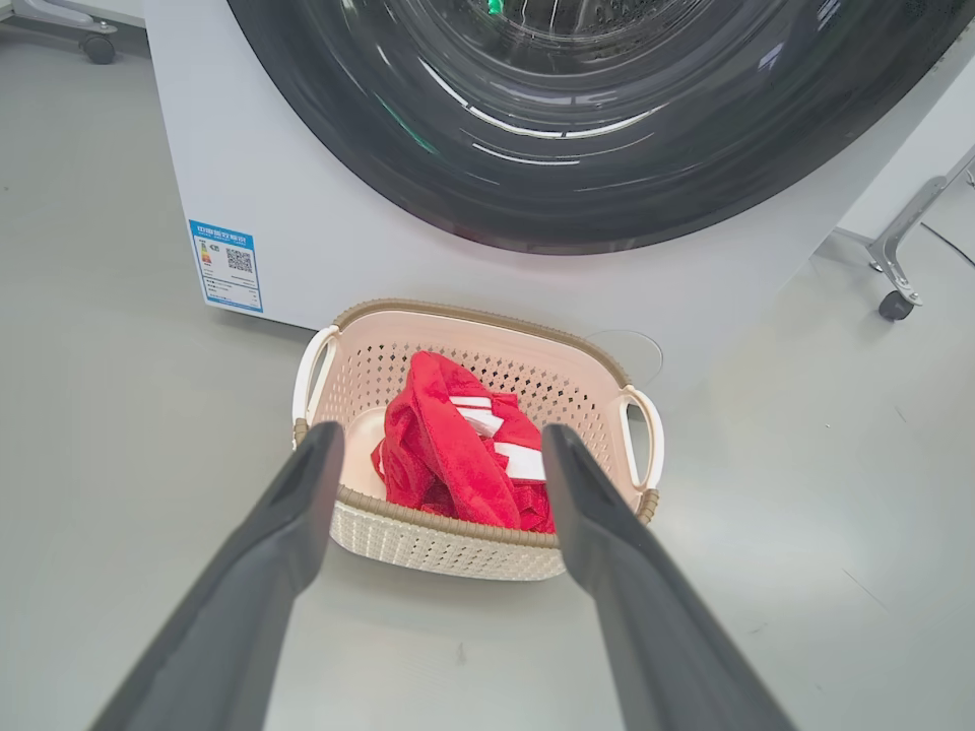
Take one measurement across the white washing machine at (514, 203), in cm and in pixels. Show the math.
Actual size ≈ 60.4 cm
Edges: (183, 203), (852, 203)
Size in pixels = 852 − 183 = 669 px
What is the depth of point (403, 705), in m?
0.393
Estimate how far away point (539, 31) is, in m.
0.368
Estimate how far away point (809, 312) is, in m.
0.947
